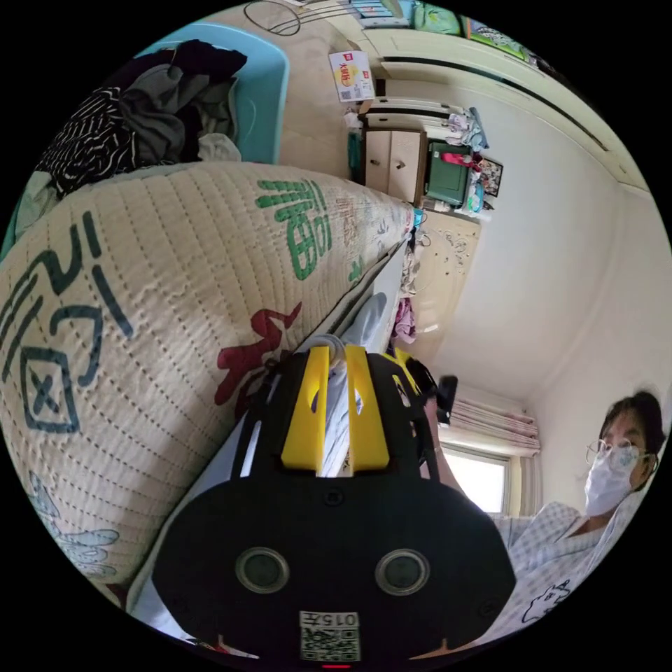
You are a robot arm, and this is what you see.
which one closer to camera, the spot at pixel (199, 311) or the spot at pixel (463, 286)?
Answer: The spot at pixel (199, 311)
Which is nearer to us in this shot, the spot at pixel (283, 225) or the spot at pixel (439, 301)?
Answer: The spot at pixel (283, 225)
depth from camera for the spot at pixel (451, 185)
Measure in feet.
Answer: Approx. 3.6 ft
